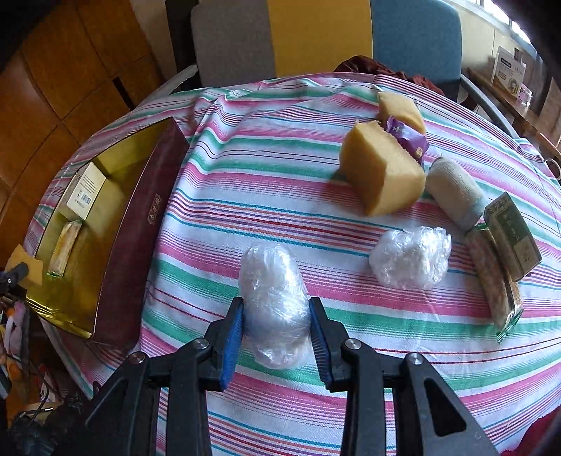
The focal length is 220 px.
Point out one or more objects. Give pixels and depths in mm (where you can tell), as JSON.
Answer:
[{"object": "large sponge", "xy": [382, 172], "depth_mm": 142}, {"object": "green carton", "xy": [515, 235]}, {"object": "striped tablecloth", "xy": [245, 182], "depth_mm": 212}, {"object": "cracker pack", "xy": [494, 280]}, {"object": "cloth roll", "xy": [455, 193], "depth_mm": 139}, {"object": "box", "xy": [133, 228], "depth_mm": 160}]

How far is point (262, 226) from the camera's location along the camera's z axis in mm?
185

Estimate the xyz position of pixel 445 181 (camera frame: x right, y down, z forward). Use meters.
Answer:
(0.156, -0.059, 0.146)

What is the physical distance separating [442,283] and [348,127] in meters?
0.213

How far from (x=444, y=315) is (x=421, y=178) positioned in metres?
0.114

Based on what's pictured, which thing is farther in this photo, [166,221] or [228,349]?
[166,221]

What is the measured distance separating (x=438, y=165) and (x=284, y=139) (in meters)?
0.175

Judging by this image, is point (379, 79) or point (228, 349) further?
point (379, 79)

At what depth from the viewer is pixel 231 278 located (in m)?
0.166

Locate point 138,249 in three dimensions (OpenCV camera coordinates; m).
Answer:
(-0.123, 0.004, 0.166)

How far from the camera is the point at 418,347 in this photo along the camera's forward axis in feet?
0.394

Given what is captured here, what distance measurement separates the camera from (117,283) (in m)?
0.137

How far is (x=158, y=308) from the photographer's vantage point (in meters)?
0.153

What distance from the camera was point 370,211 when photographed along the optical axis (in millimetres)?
172

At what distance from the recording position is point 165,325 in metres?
0.148

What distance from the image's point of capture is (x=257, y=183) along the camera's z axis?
0.209m

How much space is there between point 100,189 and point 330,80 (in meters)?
0.454

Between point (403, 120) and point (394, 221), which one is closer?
point (394, 221)
